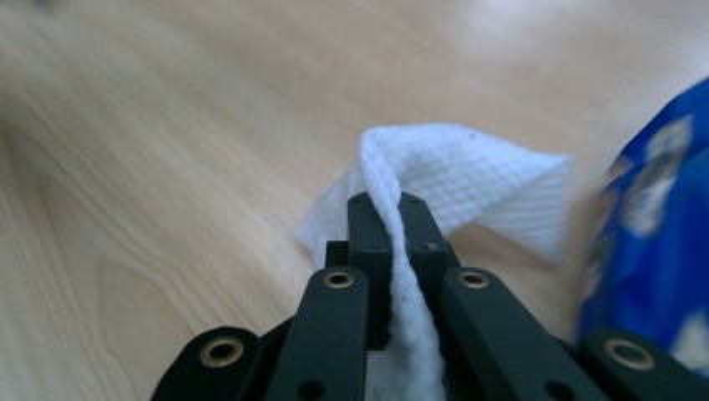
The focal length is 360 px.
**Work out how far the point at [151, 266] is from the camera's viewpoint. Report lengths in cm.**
Somewhere near 13.4 cm.

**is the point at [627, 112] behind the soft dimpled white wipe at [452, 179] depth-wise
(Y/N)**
Y.

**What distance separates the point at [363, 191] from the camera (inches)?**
Roughly 4.1 in from the viewpoint.

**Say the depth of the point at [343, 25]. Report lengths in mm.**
It's roughly 235 mm from the lens.

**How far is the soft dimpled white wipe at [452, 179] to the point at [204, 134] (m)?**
Around 0.125 m, point to point.

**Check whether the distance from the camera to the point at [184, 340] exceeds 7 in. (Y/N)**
N.

